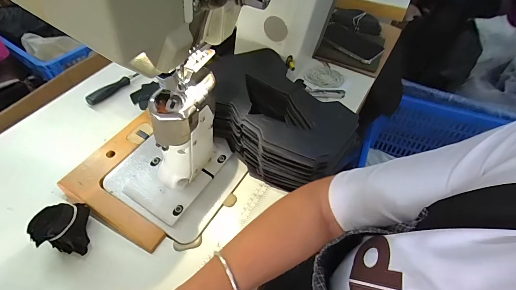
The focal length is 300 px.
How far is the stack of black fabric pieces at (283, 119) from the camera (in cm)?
50.3
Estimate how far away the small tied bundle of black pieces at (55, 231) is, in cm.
40.3
